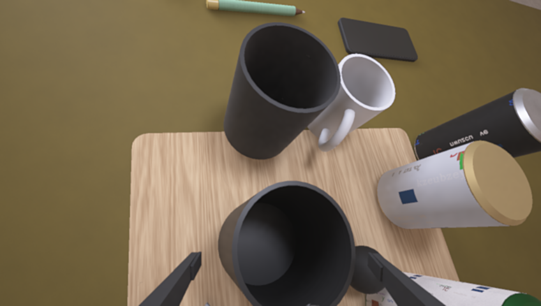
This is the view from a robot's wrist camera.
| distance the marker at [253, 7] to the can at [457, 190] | 318 millimetres |
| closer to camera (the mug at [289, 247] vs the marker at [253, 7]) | The mug |
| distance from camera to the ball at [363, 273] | 205 millimetres |
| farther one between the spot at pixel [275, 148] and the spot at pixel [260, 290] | The spot at pixel [275, 148] |
